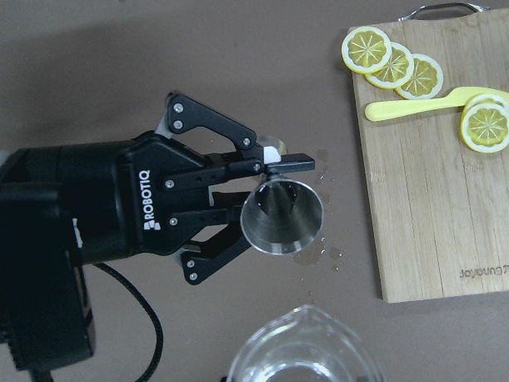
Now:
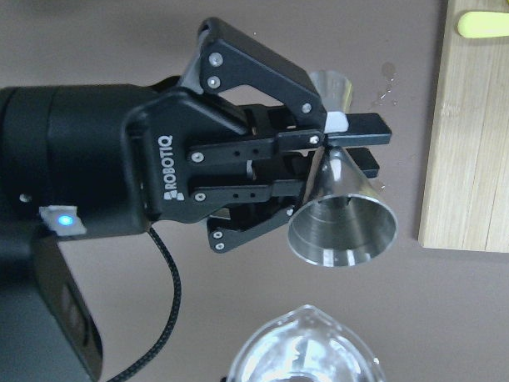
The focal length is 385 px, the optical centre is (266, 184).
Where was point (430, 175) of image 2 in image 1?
[376, 234]
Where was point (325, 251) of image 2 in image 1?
[274, 245]
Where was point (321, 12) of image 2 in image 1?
[262, 119]
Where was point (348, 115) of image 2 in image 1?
[283, 155]
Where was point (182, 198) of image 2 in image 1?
[158, 227]
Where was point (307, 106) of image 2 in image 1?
[247, 140]
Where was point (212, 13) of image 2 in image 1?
hidden
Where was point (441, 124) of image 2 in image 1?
[374, 189]
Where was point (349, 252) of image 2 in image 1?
[295, 242]
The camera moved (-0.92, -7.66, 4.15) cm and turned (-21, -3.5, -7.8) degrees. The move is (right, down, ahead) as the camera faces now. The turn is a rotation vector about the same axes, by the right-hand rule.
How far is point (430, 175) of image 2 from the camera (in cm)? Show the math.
In image 1: (376, 234)
Lens distortion: small
With the camera's turn undone = (376, 234) rotated by (21, 3.5, 7.8) degrees = (405, 108)
Shift in y = 108 - 175 = -67 px
Pixels from centre = 108 - 184 = -76 px
Depth = (focal length * move down - pixels from centre * move ahead) / shift = (385 * (-7.66) - (-76) * 4.15) / (-67) = (-2949.1 - (-315.4)) / (-67) = -2633.7 / (-67) = 39.3 cm
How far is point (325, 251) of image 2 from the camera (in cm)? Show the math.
In image 1: (274, 245)
Lens distortion: small
With the camera's turn undone = (274, 245) rotated by (21, 3.5, 7.8) degrees = (299, 105)
Shift in y = 105 - 251 = -146 px
Pixels from centre = 105 - 184 = -79 px
Depth = (focal length * move down - pixels from centre * move ahead) / shift = (385 * (-7.66) - (-79) * 4.15) / (-146) = (-2949.1 - (-327.85)) / (-146) = -2621.25 / (-146) = 18.0 cm
